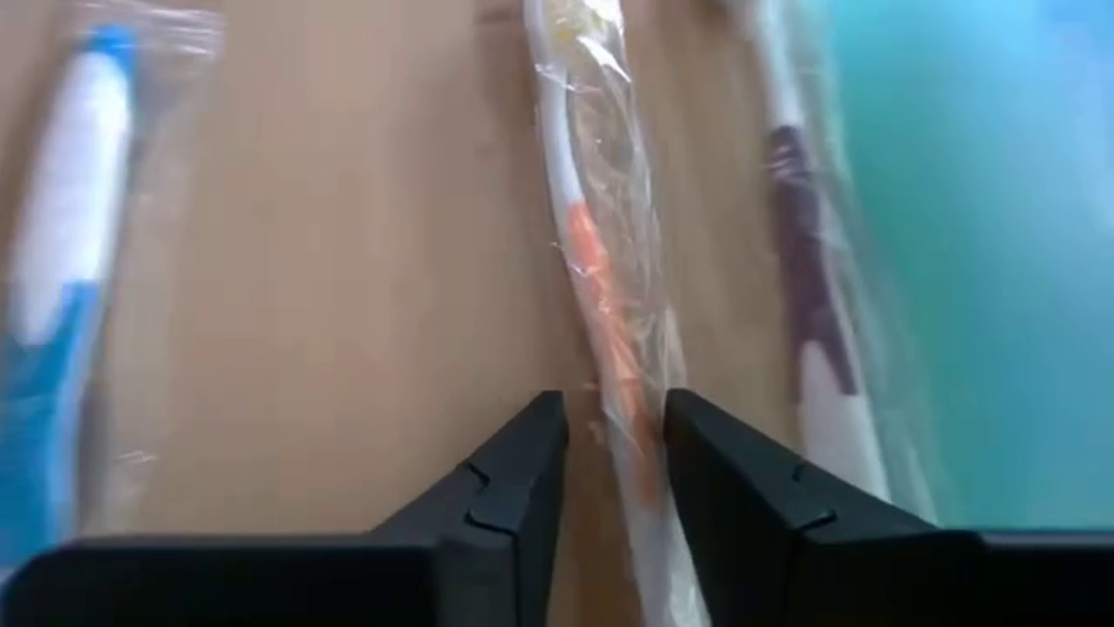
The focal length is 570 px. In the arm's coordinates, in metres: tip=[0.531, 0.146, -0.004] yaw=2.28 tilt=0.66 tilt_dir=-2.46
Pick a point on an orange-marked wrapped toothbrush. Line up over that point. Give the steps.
Orange-marked wrapped toothbrush: at (601, 262)
Spot straight below the gripper: (623, 407)
Offset right in the picture ≈ -0.006 m
Offset up in the picture ≈ 0.024 m
Picture right, in the arm's axes = (cos(yaw), sin(yaw)) = (cos(2.28), sin(2.28)) = (-0.651, 0.759)
Picture up, in the arm's axes = (-sin(yaw), cos(yaw)) = (-0.759, -0.651)
Move = offset right × picture right + offset up × picture up = -0.006 × (-0.651, 0.759) + 0.024 × (-0.759, -0.651) = (-0.014, -0.020) m
Goal = tip + move = (0.531, 0.146) + (-0.014, -0.020) = (0.517, 0.126) m
Distance to move = √((-0.014)² + (-0.020)²) = 0.024 m
Lined up to begin with (within 0.02 m)? 0.024 ≥ 0.02, so no
